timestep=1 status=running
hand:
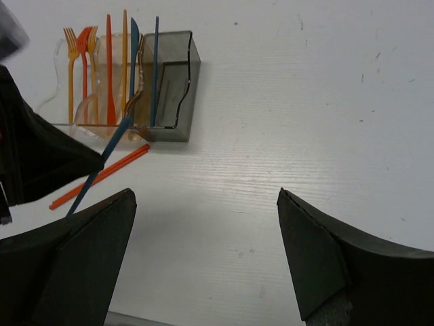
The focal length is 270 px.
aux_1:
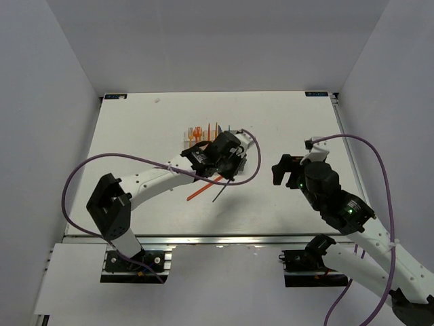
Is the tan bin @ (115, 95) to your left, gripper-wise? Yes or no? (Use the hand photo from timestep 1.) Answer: Yes
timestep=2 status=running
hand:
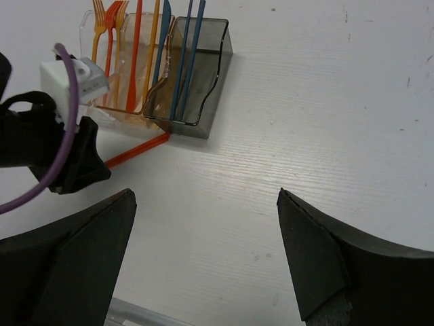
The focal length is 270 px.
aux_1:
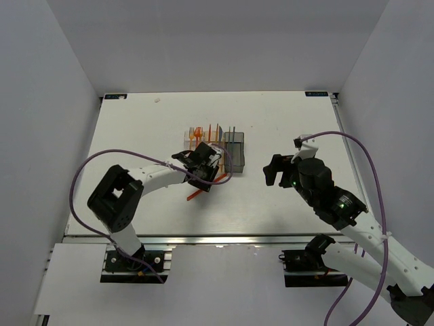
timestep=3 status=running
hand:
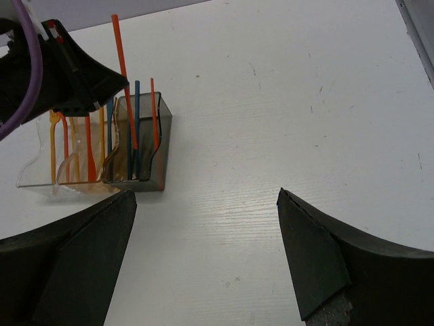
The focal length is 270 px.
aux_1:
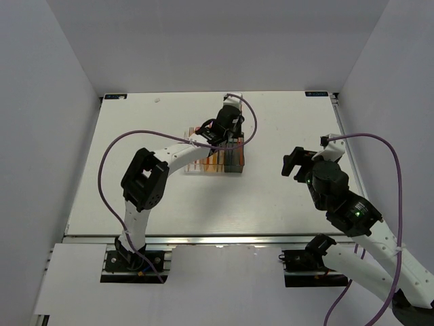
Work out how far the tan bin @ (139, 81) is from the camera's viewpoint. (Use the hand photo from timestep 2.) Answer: 418 mm
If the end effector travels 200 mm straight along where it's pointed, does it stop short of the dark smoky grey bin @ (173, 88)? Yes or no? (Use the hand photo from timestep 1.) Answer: Yes
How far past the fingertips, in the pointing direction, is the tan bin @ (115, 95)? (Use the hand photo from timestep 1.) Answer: 287 mm
